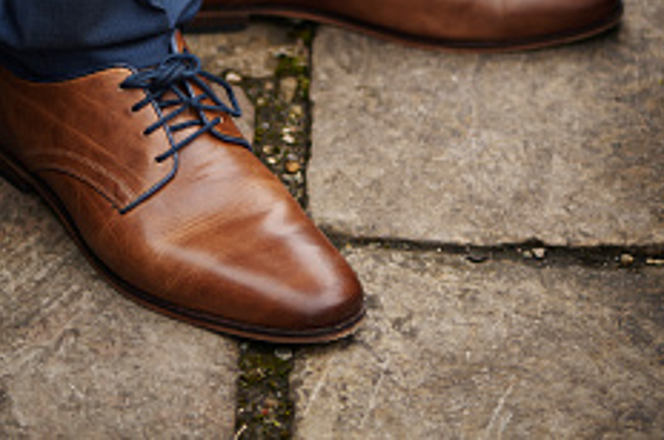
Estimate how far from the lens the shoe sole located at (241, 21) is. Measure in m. 1.24 meters
